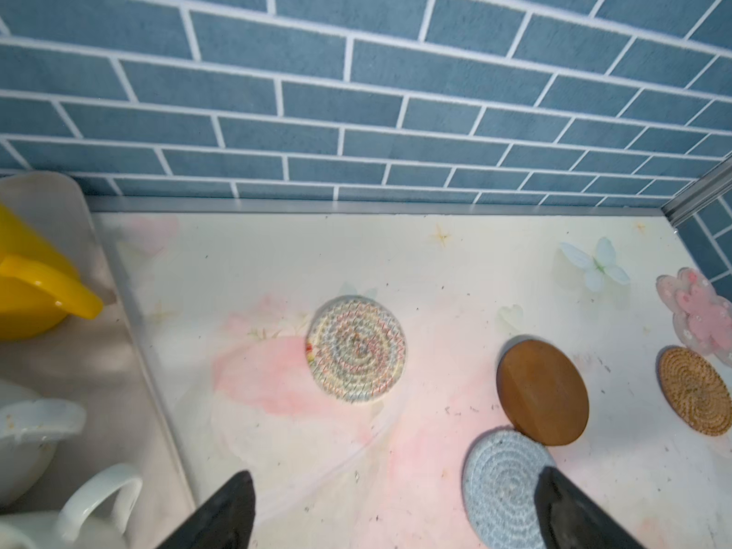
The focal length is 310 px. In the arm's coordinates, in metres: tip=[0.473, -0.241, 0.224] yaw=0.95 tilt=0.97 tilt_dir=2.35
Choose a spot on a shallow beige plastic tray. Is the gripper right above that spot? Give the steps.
Shallow beige plastic tray: at (82, 336)
Spot straight below the gripper: (332, 479)
Gap right in the picture: about -0.223 m
Gap up in the picture: about 0.104 m
Picture right, in the arm's axes = (cos(yaw), sin(yaw)) = (cos(0.95), sin(0.95)) = (0.582, 0.813)
Picture up, in the arm's axes = (-sin(yaw), cos(yaw)) = (-0.813, 0.582)
Move = gap right * picture right + gap up * picture up = -0.223 * (0.582, 0.813) + 0.104 * (-0.813, 0.582) = (-0.214, -0.121) m
Goal = tip + move = (0.473, -0.241) + (-0.214, -0.121) = (0.259, -0.362) m
Length of the move = sqrt((-0.214)^2 + (-0.121)^2) = 0.246 m
Lined up (within 0.02 m)? 0.246 >= 0.02, so no
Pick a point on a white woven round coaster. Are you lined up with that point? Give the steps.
White woven round coaster: at (357, 348)
Spot straight below the gripper: (332, 479)
Gap right in the picture: about 0.015 m
Gap up in the picture: about 0.111 m
Picture right, in the arm's axes = (cos(yaw), sin(yaw)) = (cos(0.95), sin(0.95)) = (0.582, 0.813)
Picture up, in the arm's axes = (-sin(yaw), cos(yaw)) = (-0.813, 0.582)
Move = gap right * picture right + gap up * picture up = 0.015 * (0.582, 0.813) + 0.111 * (-0.813, 0.582) = (-0.082, 0.077) m
Goal = tip + move = (0.473, -0.241) + (-0.082, 0.077) = (0.391, -0.164) m
Length of the move = sqrt((-0.082)^2 + 0.077^2) = 0.112 m
Lined up (within 0.02 m)? 0.112 >= 0.02, so no
